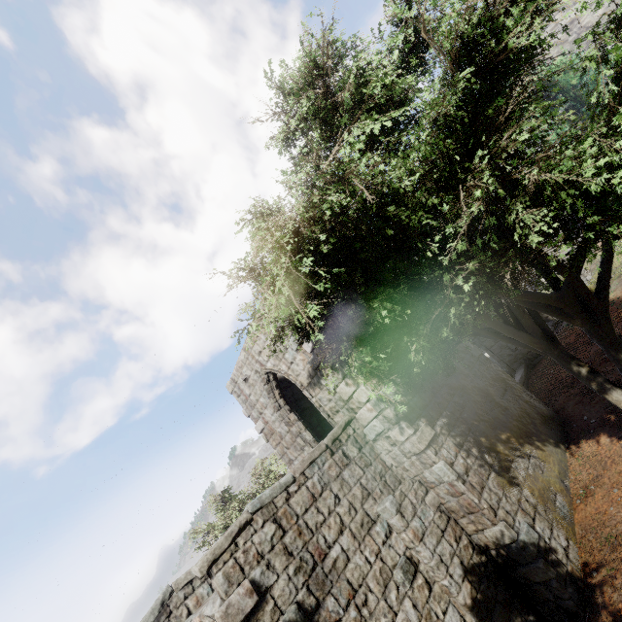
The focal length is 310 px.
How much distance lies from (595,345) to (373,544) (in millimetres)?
11488

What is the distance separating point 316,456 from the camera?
7.71 metres

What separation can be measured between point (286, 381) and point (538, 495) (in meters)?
9.57

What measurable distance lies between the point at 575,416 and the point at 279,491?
999 centimetres

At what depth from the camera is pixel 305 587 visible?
5824 mm

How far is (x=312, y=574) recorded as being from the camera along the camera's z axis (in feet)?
19.7

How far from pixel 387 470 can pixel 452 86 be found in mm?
8232

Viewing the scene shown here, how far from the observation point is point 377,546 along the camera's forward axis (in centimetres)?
680

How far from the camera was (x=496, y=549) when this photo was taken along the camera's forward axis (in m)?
7.08

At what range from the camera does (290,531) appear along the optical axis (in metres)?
6.38

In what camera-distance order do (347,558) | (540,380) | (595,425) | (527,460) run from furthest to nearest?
(540,380), (595,425), (527,460), (347,558)

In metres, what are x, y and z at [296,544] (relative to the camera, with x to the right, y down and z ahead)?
(-0.28, 4.70, 6.25)

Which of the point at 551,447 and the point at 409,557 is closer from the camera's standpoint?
the point at 409,557

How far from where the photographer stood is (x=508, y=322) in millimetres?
7375

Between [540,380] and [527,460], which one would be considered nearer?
[527,460]

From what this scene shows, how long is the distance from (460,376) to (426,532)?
4.82 metres

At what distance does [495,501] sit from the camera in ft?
23.9

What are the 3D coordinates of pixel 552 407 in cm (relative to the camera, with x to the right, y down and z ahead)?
(893, 358, 1150)

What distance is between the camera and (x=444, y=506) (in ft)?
25.2

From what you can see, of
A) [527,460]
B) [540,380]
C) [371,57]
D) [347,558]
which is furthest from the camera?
[540,380]

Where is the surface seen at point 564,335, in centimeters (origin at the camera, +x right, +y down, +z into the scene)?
(1164, 114, 1430)

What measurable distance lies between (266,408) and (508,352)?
40.6 ft

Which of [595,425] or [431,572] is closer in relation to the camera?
[431,572]
